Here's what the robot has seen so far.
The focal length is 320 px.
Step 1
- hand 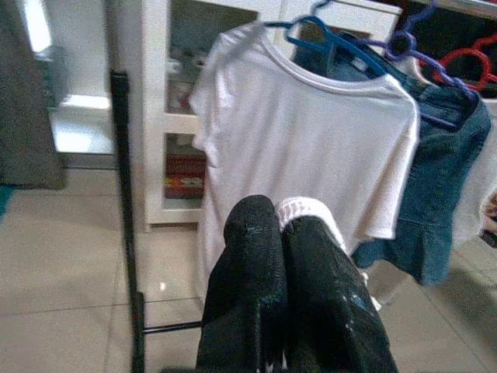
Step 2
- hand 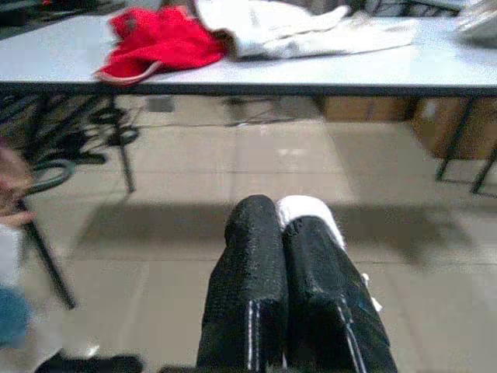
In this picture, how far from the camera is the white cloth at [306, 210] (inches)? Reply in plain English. The distance from the camera to the white cloth at [306, 210] comes out to 3.4 inches.
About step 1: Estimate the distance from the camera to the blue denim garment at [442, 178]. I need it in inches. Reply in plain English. The range from the camera to the blue denim garment at [442, 178] is 20.9 inches.
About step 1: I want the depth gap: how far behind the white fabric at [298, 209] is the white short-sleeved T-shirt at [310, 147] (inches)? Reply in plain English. Behind the white fabric at [298, 209], at a greater camera distance, sits the white short-sleeved T-shirt at [310, 147], by 17.1 inches.
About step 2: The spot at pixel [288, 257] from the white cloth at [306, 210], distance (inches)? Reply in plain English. As the crow flies, the spot at pixel [288, 257] to the white cloth at [306, 210] is 0.8 inches.
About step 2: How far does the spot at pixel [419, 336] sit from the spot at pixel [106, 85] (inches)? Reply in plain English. From the spot at pixel [106, 85] to the spot at pixel [419, 336] it is 38.9 inches.
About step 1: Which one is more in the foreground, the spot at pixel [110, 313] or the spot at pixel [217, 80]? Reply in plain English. Between the spot at pixel [110, 313] and the spot at pixel [217, 80], the one that comes first in depth is the spot at pixel [217, 80].
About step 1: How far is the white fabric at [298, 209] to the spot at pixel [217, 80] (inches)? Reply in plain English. Taking depth into account, the white fabric at [298, 209] and the spot at pixel [217, 80] are 21.9 inches apart.
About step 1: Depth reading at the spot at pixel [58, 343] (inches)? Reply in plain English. The depth of the spot at pixel [58, 343] is 34.0 inches.
